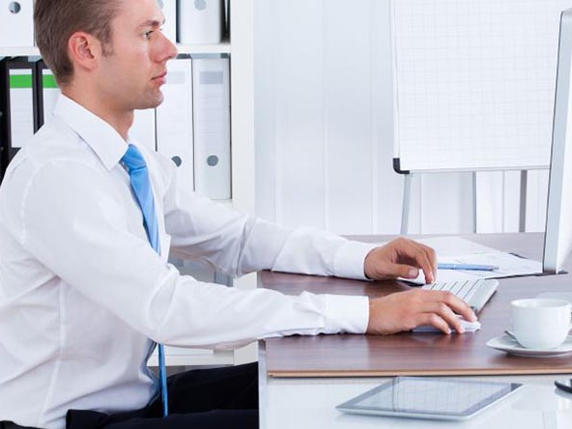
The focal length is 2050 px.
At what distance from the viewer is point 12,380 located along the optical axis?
2914 mm

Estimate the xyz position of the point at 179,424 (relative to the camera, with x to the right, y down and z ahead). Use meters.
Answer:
(-0.14, 0.28, 2.69)

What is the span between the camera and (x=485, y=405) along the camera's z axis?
201 cm

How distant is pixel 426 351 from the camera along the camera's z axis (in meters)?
2.44

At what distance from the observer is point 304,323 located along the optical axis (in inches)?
103

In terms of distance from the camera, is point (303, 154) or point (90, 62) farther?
point (303, 154)

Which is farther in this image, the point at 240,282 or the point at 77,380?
the point at 240,282

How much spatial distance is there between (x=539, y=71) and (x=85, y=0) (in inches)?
86.6

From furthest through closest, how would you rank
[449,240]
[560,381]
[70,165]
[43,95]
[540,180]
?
[540,180] → [43,95] → [449,240] → [70,165] → [560,381]

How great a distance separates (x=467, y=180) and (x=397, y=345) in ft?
10.2

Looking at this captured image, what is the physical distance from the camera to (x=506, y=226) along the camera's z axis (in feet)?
18.5

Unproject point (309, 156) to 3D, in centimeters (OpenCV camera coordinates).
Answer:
(6, -16, 554)

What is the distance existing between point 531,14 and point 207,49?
0.84m

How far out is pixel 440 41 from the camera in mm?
5074

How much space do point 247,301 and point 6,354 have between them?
48 cm

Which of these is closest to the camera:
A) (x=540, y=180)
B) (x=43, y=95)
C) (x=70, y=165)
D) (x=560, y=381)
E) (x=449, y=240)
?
(x=560, y=381)

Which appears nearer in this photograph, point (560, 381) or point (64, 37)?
point (560, 381)

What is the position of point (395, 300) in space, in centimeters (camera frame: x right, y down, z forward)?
(14, 11, 264)

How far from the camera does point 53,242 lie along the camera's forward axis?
2703mm

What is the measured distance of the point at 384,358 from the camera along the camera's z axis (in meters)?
2.38

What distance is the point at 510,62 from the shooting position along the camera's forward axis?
506 cm

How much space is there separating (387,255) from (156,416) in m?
0.50

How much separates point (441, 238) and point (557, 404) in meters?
2.01
